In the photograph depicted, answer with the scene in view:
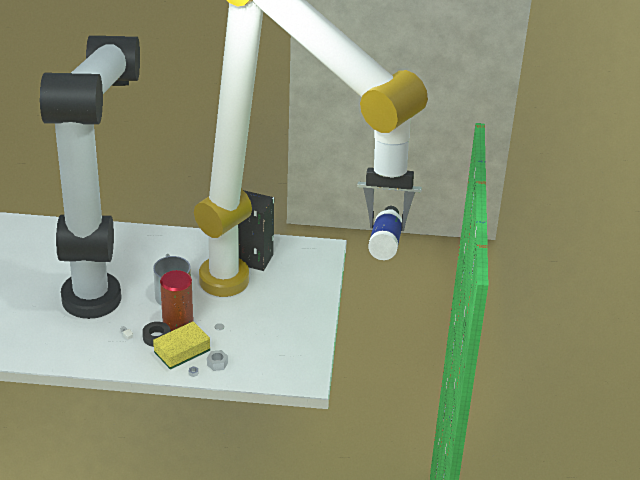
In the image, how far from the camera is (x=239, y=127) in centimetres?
258.0

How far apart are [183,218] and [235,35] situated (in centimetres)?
196.8

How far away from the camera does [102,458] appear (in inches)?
138.43

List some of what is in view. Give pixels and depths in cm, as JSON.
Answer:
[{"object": "bottle", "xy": [385, 234], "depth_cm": 237.8}, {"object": "nut", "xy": [217, 356], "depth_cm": 269.9}]

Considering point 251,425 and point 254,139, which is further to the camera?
point 254,139

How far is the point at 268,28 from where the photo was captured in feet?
17.588

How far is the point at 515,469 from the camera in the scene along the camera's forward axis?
3535 mm

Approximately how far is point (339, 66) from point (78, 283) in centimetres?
80.7

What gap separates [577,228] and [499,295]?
46.6cm

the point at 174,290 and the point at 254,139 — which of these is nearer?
the point at 174,290

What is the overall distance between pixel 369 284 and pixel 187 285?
1.480 m

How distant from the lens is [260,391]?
2.637 m

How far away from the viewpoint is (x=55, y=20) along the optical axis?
17.564ft

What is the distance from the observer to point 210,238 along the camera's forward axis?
279.9 centimetres

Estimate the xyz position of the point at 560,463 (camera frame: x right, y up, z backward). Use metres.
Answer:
(0.659, -0.612, -3.557)

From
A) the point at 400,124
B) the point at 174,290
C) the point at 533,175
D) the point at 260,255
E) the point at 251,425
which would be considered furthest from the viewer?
the point at 533,175

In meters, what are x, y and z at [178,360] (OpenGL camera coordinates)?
(-0.292, -0.248, -2.676)

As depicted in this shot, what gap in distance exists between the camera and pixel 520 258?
13.925 feet
